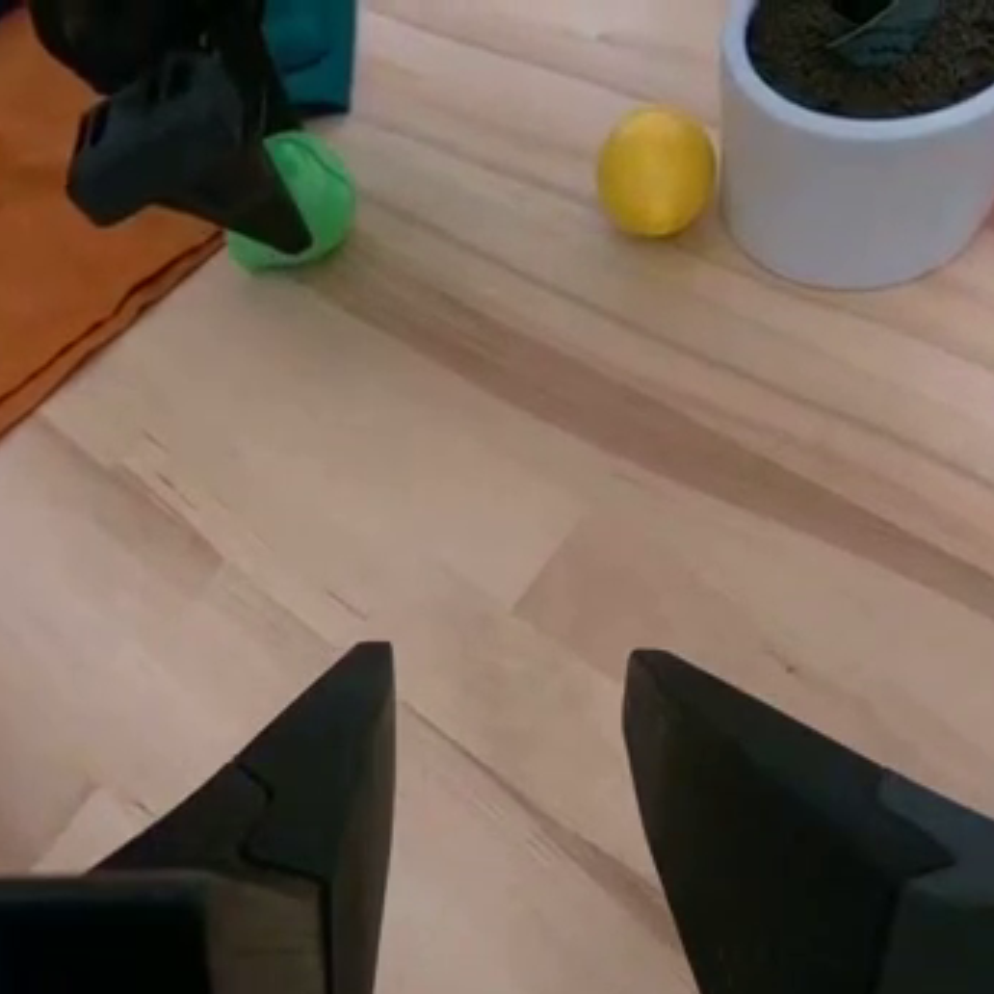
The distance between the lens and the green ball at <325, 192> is 380 mm.
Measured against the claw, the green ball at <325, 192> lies left.
